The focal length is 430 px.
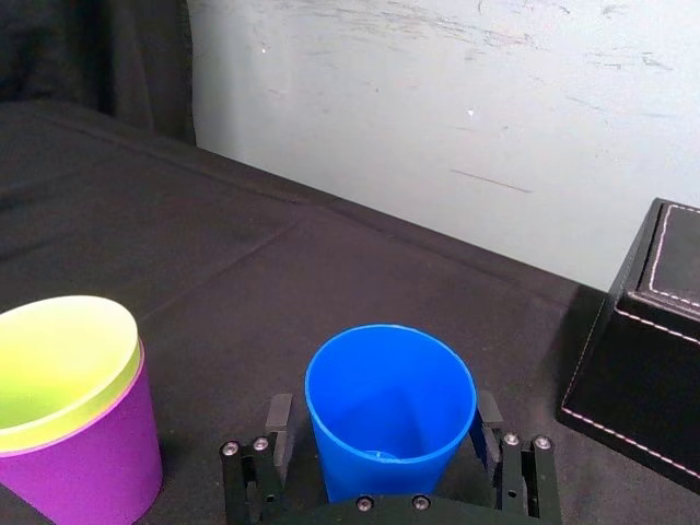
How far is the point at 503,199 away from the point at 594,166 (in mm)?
125

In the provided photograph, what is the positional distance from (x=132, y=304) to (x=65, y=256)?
0.097 meters

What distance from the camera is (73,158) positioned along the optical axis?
0.512 metres

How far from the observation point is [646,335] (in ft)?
0.631

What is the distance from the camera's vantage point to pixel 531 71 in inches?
20.84

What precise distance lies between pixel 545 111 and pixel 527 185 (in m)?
0.100

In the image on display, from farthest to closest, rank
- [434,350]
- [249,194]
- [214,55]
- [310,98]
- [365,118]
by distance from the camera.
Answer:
[214,55], [310,98], [365,118], [249,194], [434,350]

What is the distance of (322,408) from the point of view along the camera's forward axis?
0.588ft

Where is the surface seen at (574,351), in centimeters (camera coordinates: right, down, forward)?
(15.0, 5.6, 29.2)

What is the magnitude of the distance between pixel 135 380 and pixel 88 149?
19.51 inches

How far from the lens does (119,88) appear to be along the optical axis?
74.7 centimetres

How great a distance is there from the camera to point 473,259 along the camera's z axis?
37.5 centimetres

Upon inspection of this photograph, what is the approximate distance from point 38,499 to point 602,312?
0.312 metres

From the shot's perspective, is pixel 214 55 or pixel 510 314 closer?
pixel 510 314

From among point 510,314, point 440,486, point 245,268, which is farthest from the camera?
point 245,268

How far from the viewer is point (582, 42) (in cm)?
48.6

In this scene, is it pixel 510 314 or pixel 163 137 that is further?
pixel 163 137

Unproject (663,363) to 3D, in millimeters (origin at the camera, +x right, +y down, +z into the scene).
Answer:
(141, 43, 194)

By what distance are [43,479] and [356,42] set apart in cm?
66.3

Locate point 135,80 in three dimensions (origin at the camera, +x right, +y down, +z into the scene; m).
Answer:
(-0.384, -0.331, 0.748)

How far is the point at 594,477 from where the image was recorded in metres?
0.220

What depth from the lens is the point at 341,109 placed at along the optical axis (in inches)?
28.30

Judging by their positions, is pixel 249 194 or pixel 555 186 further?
pixel 555 186
